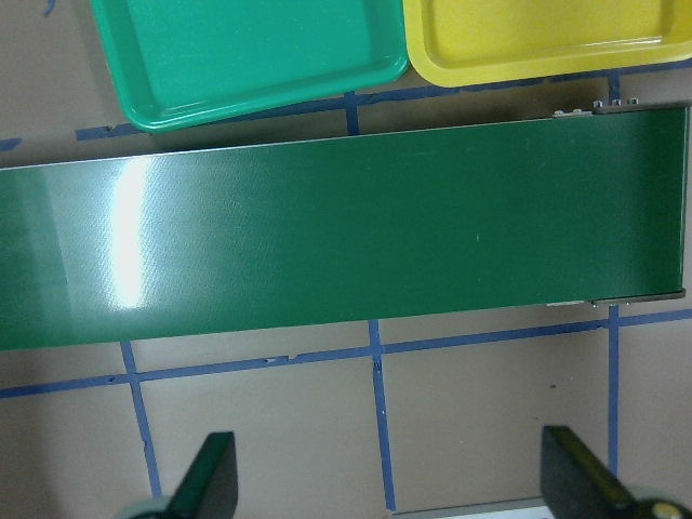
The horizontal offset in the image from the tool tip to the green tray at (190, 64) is 15.0cm left.
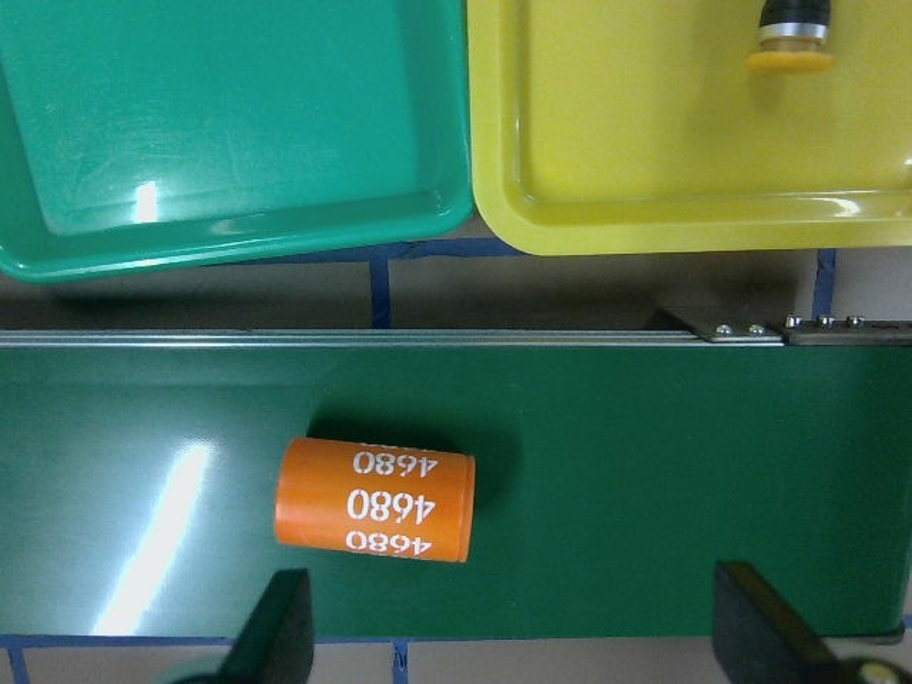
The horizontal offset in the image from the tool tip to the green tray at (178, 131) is 15.3cm left.
